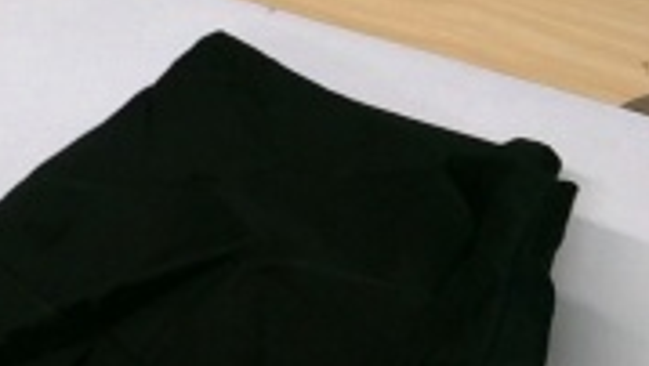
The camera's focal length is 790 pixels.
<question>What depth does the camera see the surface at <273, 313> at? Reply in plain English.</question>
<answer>191 mm or so.</answer>
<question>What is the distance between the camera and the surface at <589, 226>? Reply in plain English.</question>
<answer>It's roughly 229 mm from the lens.</answer>
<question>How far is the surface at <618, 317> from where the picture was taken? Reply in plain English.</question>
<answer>Approximately 210 mm.</answer>
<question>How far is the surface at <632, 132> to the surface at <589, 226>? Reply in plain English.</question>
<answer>Best guess: 39 mm.</answer>
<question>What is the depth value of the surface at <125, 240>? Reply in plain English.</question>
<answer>I'd say 210 mm.</answer>
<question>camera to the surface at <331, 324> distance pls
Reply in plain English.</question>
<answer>I'd estimate 190 mm.</answer>
